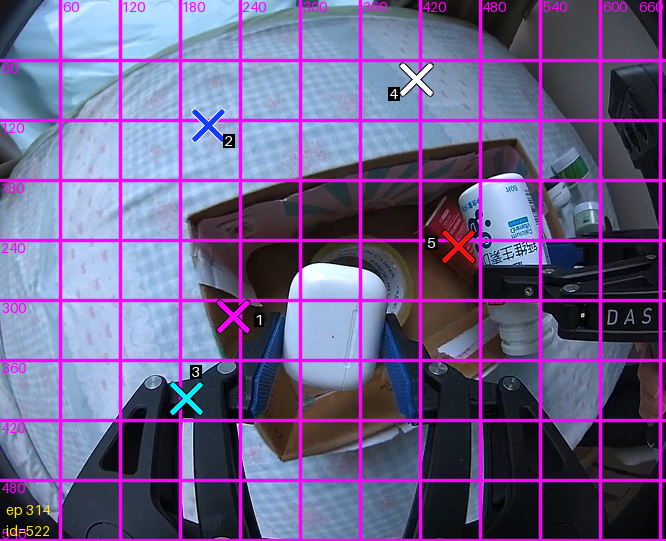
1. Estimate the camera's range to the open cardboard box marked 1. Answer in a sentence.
That's 17 cm.
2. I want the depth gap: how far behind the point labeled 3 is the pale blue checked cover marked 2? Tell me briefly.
Looks like 21 cm.
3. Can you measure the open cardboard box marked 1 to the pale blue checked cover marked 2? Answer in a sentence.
The distance is about 25 cm.
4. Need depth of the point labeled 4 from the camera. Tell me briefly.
Close to 32 cm.
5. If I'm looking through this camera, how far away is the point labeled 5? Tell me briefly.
About 23 cm.
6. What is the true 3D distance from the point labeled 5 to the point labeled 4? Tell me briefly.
Straight line: 29 cm.
